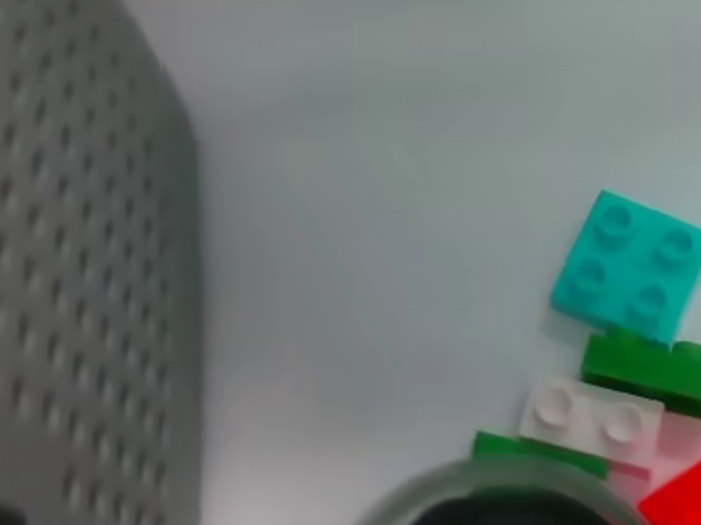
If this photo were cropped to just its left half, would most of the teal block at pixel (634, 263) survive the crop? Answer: no
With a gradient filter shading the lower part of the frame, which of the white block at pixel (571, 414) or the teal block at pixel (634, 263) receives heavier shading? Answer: the white block
